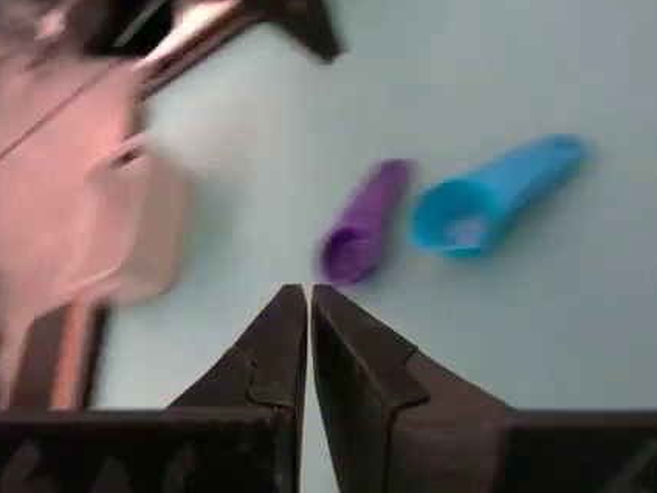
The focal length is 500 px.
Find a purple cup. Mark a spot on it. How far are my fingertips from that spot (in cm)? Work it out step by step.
Where the fingertips would meet: pixel (308, 307), depth ≈ 11.0 cm
Purple cup: pixel (364, 225), depth ≈ 42.2 cm
Ahead = object depth - fingertip depth = 42.2 - 11.0 = 31.2 cm
Right of the fingertips ≈ 7.6 cm
Down from the fingertips ≈ -1.4 cm
Total distance = √(ahead² + right² + down²) = √(31.2² + 7.6² + (-1.4)²) = 32.1 cm
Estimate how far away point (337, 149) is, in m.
0.515
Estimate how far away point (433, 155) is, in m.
0.434
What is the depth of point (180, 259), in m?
0.608
